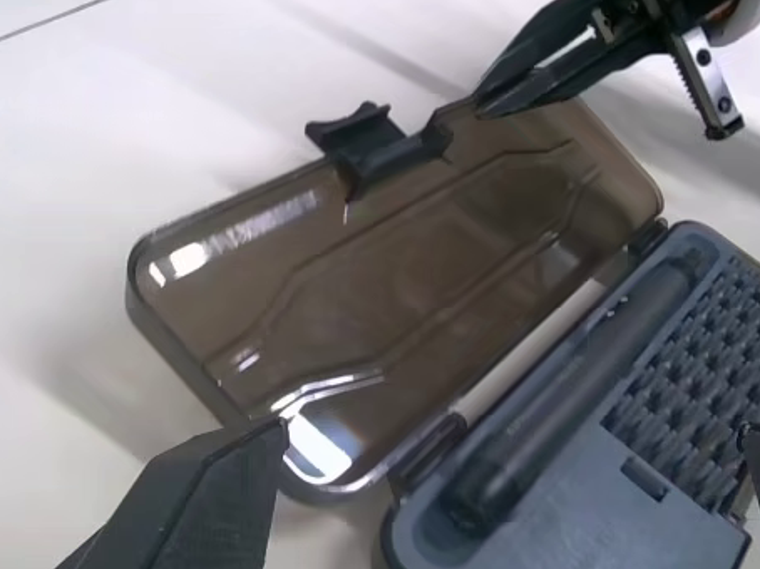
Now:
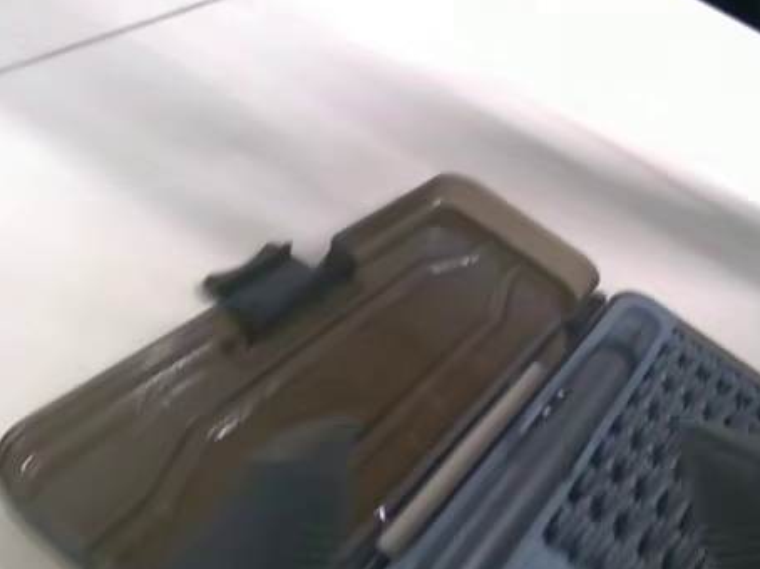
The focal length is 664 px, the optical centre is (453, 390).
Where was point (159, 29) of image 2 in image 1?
out of view
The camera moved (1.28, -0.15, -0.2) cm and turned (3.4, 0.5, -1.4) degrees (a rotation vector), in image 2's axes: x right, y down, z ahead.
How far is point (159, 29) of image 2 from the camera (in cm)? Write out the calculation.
Match in image 1: out of view, so can't triangulate
Estimated depth: about 31.2 cm
